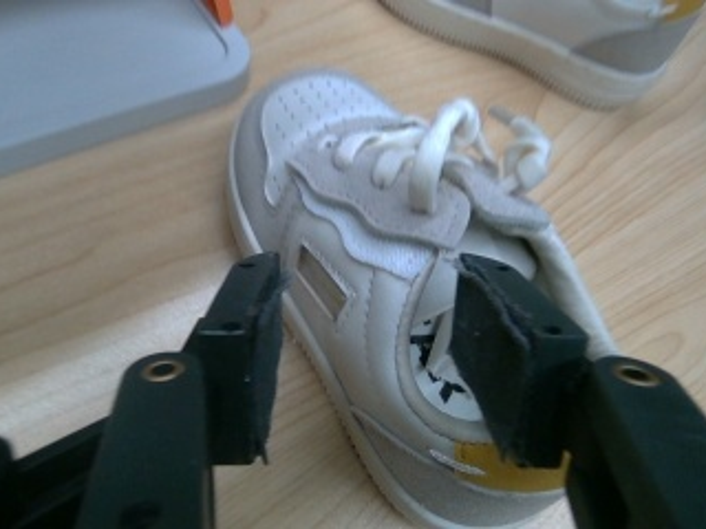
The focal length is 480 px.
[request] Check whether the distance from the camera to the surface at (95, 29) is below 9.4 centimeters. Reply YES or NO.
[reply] NO
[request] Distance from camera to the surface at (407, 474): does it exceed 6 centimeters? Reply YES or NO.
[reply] YES
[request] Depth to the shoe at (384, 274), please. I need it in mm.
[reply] Around 95 millimeters
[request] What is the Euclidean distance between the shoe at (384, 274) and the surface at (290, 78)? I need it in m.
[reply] Around 0.101 meters
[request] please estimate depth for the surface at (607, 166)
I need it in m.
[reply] Around 0.238 meters
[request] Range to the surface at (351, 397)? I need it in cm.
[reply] Around 10.7 centimeters
